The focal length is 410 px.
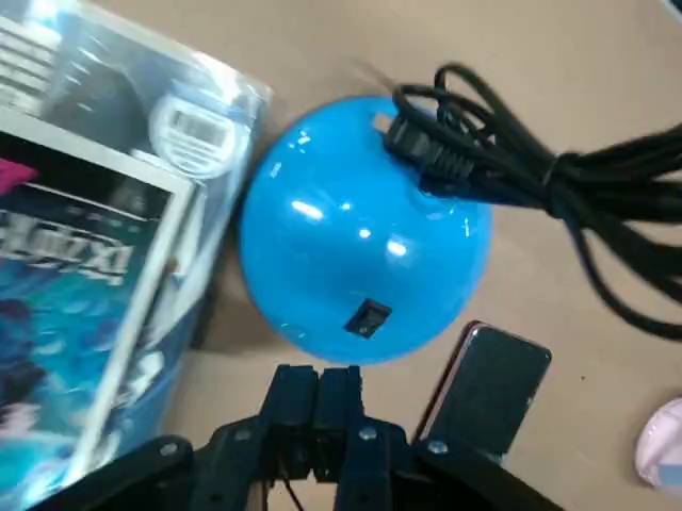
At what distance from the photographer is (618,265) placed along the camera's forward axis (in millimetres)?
292

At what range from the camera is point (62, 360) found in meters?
0.169

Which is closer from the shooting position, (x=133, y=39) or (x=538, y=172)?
(x=538, y=172)

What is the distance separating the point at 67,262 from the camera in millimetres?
159

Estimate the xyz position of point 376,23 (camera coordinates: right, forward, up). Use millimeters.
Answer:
(15, 196, 113)

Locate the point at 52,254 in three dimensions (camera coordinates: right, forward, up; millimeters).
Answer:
(-111, 156, 2)

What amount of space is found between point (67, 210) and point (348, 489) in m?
0.144

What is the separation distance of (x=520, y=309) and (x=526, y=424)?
0.299ft

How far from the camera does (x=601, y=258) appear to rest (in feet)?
0.933

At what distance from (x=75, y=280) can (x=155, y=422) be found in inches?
3.11

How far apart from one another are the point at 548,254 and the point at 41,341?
27.6 centimetres

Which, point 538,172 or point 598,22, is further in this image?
point 598,22

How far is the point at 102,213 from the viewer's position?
161mm

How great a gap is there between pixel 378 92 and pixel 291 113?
0.046 meters

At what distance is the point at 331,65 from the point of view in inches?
7.60

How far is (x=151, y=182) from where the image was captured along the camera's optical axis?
0.543 ft

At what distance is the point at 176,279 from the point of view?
0.181m

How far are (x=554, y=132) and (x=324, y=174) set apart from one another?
0.153 metres

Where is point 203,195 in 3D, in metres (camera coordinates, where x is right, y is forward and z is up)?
(-0.061, 0.177, 0.028)

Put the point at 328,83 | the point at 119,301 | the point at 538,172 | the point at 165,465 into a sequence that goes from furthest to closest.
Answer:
the point at 328,83 > the point at 119,301 > the point at 538,172 > the point at 165,465

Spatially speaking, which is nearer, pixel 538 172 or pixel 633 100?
pixel 538 172

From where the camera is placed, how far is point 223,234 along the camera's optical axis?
0.190 metres

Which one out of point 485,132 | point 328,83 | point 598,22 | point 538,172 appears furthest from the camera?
point 598,22
